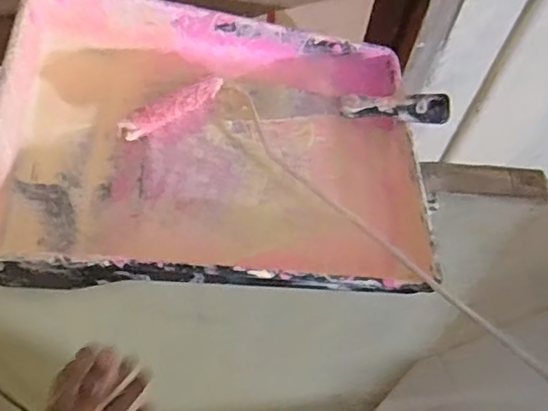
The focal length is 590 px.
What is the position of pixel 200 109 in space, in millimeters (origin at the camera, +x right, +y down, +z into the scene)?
(-69, -88, 553)

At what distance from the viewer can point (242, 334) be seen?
0.975 meters

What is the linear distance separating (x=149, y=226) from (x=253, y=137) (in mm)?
140

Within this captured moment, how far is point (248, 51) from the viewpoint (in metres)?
0.603

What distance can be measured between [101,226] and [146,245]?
2.23 inches

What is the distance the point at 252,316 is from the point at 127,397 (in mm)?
466

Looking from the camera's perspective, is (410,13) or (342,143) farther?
(410,13)

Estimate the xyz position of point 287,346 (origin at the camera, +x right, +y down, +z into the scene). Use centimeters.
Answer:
(2.2, 23.6, 97.5)

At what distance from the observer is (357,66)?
61.3cm

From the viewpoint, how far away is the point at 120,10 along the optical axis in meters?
0.561

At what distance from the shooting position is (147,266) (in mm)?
415

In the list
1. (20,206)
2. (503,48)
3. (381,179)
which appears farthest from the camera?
(503,48)

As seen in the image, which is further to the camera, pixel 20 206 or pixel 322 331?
pixel 322 331

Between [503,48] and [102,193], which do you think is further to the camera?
[503,48]

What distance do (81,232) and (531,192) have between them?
1.355ft

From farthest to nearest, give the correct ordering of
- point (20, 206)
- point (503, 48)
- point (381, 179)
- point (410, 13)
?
1. point (503, 48)
2. point (410, 13)
3. point (381, 179)
4. point (20, 206)

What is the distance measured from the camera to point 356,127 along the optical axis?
57.9 cm

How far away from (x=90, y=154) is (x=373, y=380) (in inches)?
25.80

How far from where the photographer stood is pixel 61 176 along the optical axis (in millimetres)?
522

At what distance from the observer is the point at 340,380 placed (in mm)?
1002

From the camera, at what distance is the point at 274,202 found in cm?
51.8

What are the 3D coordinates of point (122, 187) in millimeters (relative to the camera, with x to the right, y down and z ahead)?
(-131, -15, 511)

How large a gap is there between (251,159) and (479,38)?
49.7cm
